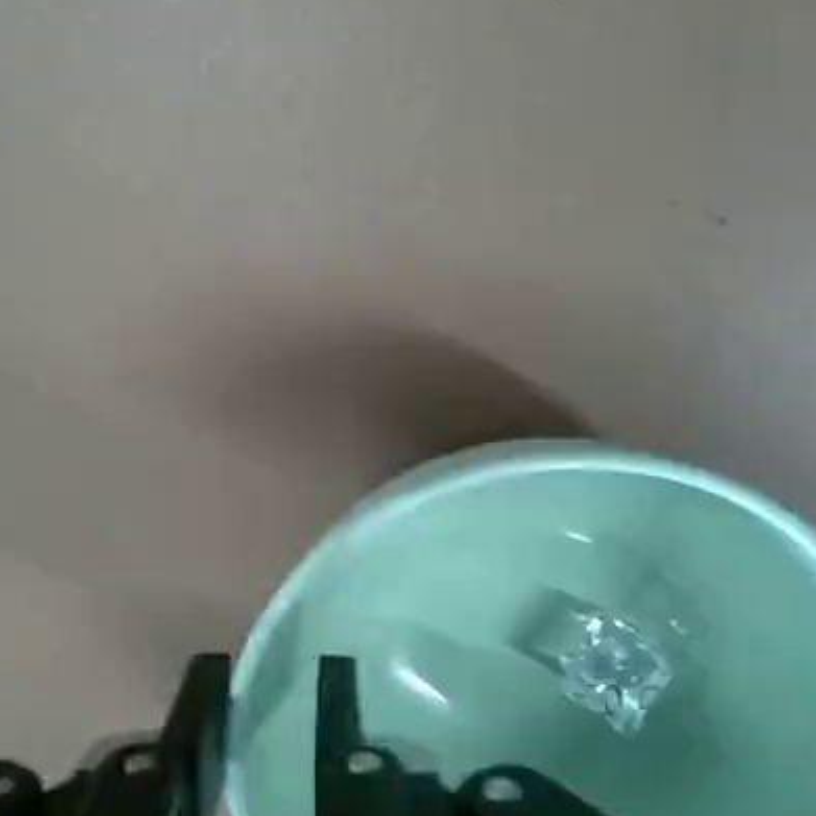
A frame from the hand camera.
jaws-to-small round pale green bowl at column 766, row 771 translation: 100 mm right, 19 mm down, 9 mm forward.
